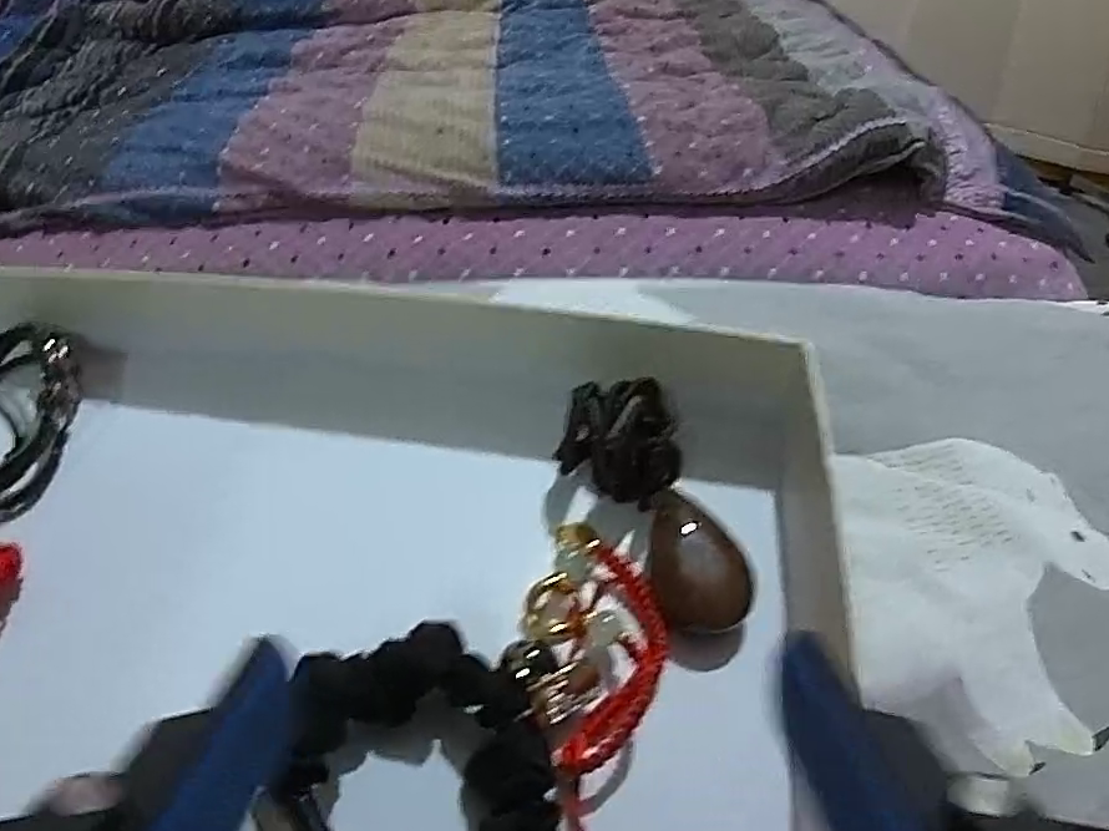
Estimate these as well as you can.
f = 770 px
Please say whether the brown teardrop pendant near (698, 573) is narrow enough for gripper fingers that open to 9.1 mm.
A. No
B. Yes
A
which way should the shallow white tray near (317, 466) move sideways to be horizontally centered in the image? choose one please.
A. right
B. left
A
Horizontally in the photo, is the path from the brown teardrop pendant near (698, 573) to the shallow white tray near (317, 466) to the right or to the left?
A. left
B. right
A
